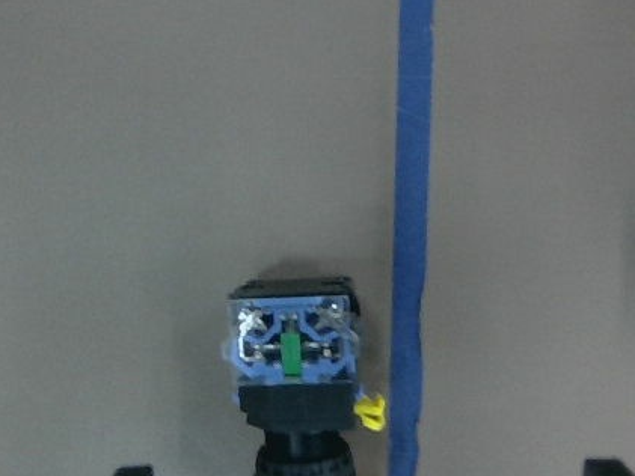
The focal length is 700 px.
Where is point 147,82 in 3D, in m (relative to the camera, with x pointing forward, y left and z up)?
(0.208, 0.051, 0.047)

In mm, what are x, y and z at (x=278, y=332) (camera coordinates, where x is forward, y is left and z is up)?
(185, 10, -25)

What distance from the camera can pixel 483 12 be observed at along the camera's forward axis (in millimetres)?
197

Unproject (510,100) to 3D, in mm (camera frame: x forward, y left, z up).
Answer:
(200, -55, 39)

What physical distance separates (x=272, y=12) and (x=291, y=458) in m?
0.126

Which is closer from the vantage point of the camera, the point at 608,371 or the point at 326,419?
the point at 326,419

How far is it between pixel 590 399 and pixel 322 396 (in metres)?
0.084

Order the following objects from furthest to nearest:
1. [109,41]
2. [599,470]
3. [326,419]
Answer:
[109,41], [326,419], [599,470]

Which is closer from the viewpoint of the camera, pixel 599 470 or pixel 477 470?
pixel 599 470

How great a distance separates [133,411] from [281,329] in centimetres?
6.8

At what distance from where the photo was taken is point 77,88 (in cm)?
21.0

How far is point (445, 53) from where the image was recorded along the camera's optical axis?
0.655 ft

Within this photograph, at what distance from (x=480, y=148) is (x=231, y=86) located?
7.5 centimetres

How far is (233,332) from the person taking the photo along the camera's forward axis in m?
0.188

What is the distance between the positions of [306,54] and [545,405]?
0.414 ft

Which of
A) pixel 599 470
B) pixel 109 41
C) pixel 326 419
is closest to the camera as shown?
pixel 599 470

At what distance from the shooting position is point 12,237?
21.7 centimetres

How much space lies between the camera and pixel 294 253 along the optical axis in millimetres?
211

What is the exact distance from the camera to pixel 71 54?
208mm

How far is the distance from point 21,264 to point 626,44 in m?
0.191

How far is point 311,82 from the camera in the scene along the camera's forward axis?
204mm

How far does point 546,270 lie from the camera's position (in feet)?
0.674
